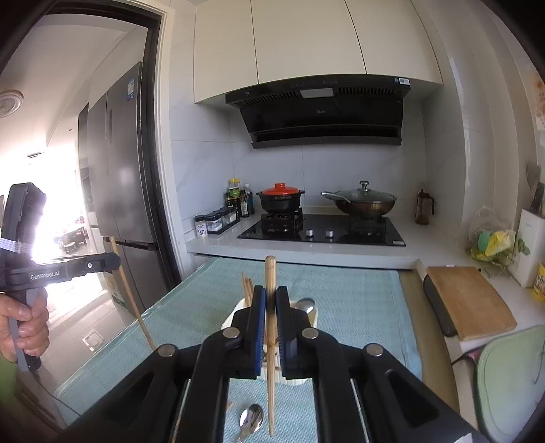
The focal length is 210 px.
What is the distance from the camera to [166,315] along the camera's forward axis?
552 mm

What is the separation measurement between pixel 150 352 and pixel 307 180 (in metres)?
1.170

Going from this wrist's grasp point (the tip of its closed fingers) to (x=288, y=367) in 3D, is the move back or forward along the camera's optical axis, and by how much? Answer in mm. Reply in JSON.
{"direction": "back", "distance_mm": 63}

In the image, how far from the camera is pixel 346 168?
1124 mm

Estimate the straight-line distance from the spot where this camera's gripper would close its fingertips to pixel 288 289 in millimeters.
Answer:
544

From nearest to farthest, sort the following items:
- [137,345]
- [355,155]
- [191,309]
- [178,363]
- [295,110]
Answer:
[178,363]
[137,345]
[191,309]
[295,110]
[355,155]

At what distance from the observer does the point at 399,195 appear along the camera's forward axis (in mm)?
1053

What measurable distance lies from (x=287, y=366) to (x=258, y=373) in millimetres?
11

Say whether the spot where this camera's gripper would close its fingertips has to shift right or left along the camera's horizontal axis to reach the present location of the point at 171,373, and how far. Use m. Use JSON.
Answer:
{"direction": "left", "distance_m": 0.035}

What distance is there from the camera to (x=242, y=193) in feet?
4.230

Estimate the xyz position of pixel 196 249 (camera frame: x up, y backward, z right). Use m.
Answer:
(-0.066, -0.959, -0.346)

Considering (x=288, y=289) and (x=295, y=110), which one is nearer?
(x=288, y=289)

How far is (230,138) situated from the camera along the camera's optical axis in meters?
1.279

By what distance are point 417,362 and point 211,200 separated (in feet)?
3.858

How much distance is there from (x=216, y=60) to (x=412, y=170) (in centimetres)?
124.6

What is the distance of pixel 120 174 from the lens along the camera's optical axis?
94.0 cm

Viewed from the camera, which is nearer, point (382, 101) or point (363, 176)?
point (382, 101)

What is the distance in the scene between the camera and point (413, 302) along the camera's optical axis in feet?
1.603

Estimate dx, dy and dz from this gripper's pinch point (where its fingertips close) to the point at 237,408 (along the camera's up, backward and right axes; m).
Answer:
(-0.280, -0.154, -0.059)

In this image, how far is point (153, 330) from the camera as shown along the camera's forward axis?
48.5 centimetres

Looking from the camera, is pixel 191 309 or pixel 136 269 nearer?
pixel 191 309

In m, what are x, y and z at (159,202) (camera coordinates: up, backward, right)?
(0.152, -0.858, -0.503)

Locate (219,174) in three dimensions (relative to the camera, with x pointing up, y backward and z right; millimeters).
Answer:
(375, -1215, -300)

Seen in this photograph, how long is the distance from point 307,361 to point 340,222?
1.052 metres

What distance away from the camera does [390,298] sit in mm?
532

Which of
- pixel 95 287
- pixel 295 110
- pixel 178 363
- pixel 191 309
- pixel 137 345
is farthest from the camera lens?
pixel 95 287

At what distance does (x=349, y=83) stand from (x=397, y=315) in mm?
881
